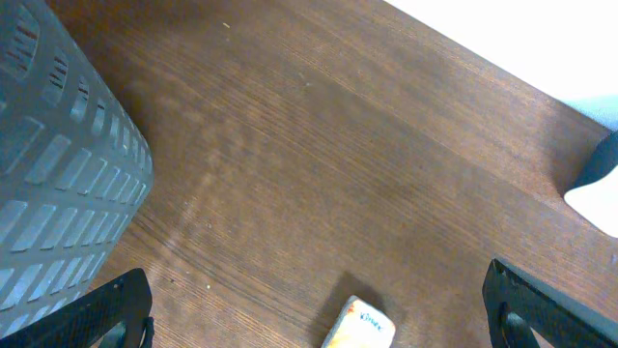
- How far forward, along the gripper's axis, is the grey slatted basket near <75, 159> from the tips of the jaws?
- 0.092 meters
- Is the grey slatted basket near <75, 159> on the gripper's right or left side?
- left
